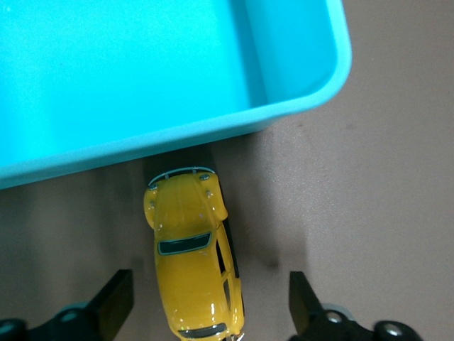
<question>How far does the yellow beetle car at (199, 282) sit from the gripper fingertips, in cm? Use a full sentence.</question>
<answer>Measured from the fingertips, the yellow beetle car is 2.6 centimetres away.</answer>
